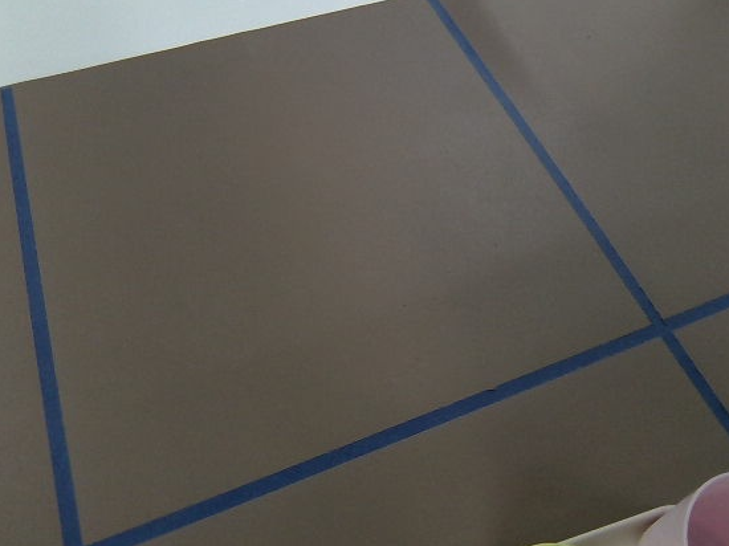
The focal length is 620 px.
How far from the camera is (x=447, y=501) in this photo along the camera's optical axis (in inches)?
14.59

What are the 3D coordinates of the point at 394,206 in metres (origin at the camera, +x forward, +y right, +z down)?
(0.483, 0.023, -0.052)

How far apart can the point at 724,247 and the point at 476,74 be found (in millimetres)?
254

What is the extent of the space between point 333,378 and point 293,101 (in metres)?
0.257

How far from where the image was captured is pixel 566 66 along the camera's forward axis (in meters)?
0.569

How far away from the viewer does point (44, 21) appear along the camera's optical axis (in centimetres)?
73.4

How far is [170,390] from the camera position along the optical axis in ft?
1.321

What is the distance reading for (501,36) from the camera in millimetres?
587

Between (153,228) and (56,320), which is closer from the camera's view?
(56,320)

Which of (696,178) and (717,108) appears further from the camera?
(717,108)

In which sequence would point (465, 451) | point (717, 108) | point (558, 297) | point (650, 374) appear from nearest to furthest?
point (465, 451) < point (650, 374) < point (558, 297) < point (717, 108)

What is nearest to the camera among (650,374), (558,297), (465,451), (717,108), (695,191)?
(465,451)

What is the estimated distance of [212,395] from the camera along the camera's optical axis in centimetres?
40.1

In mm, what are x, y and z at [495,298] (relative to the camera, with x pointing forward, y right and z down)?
(443, 94, 19)

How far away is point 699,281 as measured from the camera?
0.454 meters

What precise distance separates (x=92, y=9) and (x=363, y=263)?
53.7 cm

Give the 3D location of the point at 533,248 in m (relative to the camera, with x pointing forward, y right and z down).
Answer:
(0.466, 0.128, -0.019)

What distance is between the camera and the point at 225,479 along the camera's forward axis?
37.4 cm

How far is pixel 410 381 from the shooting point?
410 mm

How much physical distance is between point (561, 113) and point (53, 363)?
0.446 m

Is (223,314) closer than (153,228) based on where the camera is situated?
Yes

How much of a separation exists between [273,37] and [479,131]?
0.214 m

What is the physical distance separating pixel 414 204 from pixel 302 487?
227 mm
